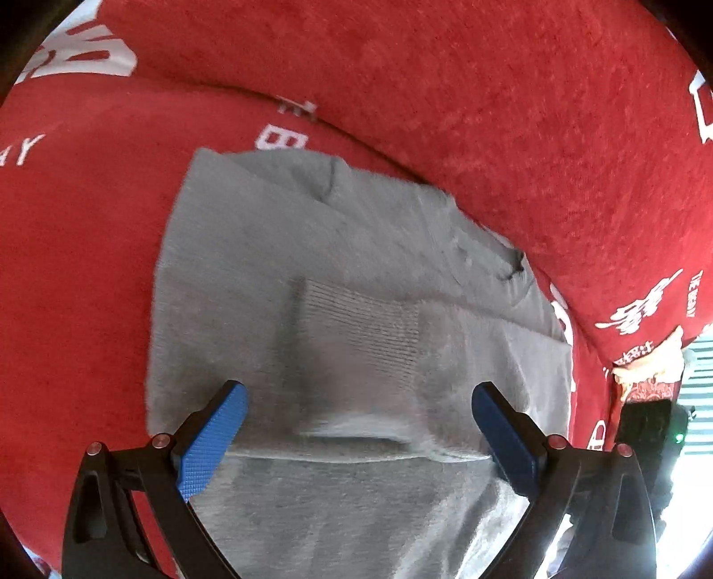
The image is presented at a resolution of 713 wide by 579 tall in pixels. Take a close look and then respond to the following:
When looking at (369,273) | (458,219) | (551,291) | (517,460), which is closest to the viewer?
(517,460)

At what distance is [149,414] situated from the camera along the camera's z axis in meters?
0.102

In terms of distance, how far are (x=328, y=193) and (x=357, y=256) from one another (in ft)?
0.161

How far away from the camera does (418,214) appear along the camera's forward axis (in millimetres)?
219

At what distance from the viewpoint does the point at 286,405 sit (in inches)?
5.32

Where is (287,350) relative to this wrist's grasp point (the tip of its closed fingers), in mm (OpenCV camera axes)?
(-39, -8, 16)

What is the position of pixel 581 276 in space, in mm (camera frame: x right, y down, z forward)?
(296, -34, 279)

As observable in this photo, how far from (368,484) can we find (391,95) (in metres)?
0.249

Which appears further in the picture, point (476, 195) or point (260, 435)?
point (476, 195)

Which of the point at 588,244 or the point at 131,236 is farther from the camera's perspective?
the point at 588,244

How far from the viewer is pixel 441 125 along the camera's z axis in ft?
0.516

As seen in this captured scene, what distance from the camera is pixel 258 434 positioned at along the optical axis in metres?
0.122

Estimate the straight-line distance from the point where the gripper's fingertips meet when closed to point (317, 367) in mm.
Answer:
25

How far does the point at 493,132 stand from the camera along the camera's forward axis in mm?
149

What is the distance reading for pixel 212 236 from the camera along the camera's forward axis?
0.137 meters

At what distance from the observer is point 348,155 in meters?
0.210

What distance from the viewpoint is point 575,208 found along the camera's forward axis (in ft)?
0.602

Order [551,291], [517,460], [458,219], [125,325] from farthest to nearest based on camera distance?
[551,291]
[458,219]
[125,325]
[517,460]

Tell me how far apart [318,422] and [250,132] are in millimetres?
204

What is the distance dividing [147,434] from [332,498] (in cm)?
11.2

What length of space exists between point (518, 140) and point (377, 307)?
15.7 centimetres

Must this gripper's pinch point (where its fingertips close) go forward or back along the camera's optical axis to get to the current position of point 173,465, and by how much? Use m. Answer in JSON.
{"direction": "back", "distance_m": 0.074}

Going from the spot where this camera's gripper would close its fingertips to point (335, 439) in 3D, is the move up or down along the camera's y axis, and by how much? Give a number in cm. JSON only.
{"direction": "down", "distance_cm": 4.1}

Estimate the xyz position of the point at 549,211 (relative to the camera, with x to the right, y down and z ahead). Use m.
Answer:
(0.176, -0.083, 0.201)

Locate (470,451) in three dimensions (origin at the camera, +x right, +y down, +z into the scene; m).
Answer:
(0.077, 0.103, 0.158)

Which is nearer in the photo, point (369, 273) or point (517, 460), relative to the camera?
point (517, 460)

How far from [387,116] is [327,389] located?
181mm
